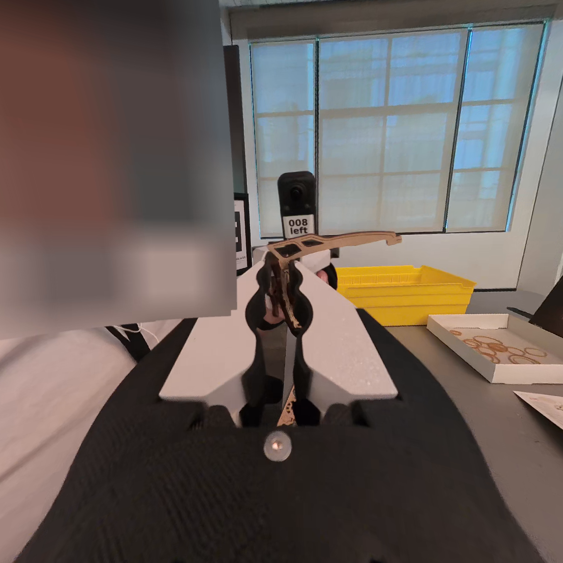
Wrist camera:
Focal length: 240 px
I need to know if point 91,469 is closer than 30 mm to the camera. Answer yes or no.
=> no
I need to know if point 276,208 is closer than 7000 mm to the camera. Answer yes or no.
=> yes
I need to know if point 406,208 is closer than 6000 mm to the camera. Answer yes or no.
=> yes
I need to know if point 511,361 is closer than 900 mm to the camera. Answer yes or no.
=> yes
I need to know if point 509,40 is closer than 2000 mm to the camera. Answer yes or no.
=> no
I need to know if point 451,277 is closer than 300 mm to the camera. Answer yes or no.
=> no
